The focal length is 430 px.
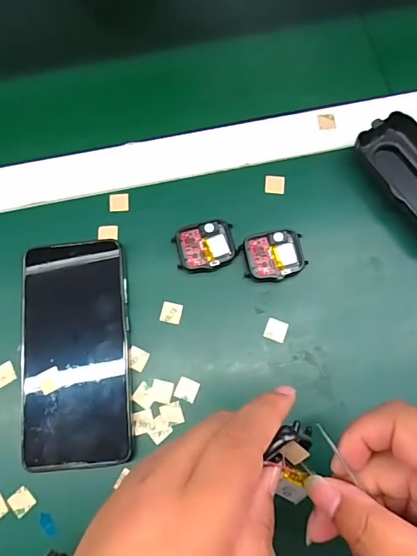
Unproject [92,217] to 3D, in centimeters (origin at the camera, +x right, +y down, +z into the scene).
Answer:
(-9.6, -5.0, 35.4)

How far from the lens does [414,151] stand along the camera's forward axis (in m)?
0.351

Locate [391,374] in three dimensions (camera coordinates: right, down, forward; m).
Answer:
(0.134, 0.070, 0.318)

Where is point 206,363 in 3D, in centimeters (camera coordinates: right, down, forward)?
(-0.1, 6.4, 32.4)

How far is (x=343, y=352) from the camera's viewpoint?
1.061 ft

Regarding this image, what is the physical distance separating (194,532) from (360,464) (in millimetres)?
92

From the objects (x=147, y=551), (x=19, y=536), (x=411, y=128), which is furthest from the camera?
(x=411, y=128)

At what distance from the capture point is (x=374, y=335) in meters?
0.326

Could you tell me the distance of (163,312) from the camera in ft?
1.096

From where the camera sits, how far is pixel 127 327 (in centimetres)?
32.3

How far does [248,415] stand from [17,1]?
0.885m

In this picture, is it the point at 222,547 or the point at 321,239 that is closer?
the point at 222,547

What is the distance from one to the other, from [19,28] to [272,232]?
29.64 inches

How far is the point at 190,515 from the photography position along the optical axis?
0.573ft

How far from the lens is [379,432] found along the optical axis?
0.207 metres

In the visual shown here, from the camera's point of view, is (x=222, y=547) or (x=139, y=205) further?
(x=139, y=205)

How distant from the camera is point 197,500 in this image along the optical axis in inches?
6.98

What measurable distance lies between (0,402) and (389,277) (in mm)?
313

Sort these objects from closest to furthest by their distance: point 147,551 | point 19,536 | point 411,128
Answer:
point 147,551
point 19,536
point 411,128

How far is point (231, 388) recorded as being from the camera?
31.8 centimetres

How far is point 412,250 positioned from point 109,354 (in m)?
0.249

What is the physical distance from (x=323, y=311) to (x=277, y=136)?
6.26 inches
